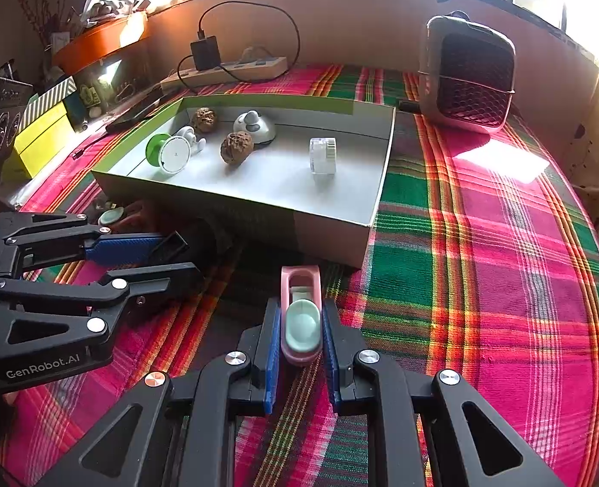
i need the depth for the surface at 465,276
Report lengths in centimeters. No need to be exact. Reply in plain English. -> The distance between the lens and the surface at 465,276 is 13 cm.
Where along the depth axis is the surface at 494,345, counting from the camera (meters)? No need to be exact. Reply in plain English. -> In camera coordinates, the surface at 494,345 has a depth of 0.11 m.
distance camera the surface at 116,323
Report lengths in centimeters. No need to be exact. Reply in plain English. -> The surface at 116,323 sits 8 cm from the camera.
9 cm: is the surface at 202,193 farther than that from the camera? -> yep
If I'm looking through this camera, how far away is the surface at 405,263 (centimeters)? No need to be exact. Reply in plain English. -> The z-distance from the camera to the surface at 405,263 is 14 cm.
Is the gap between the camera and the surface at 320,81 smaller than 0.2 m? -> nope
